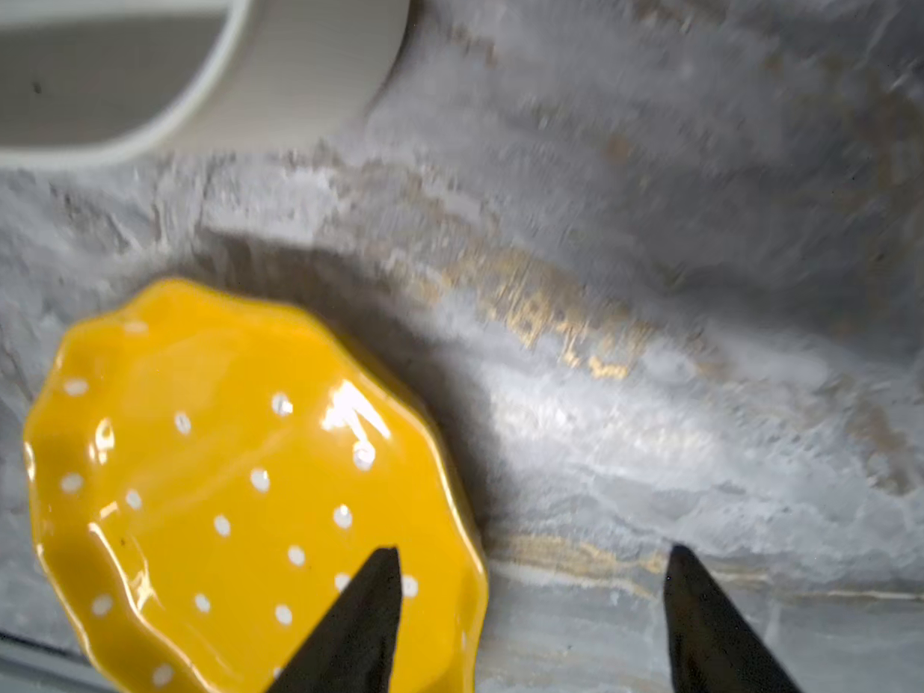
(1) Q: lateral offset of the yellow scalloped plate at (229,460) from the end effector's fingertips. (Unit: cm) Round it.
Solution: Relative to the jaws, the side-to-side position of the yellow scalloped plate at (229,460) is 12 cm left.
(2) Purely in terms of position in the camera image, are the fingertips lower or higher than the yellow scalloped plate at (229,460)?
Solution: The fingertips are lower in the camera image.
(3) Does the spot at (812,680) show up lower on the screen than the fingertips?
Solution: Yes.
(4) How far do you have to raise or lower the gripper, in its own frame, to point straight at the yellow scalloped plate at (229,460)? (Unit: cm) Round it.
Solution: In the end effector's frame, the vertical correction needed to align with the yellow scalloped plate at (229,460) is 6 cm down.
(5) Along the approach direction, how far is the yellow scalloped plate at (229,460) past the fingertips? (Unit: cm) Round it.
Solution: The fingertips would come level with the yellow scalloped plate at (229,460) after a forward move of 9 cm.
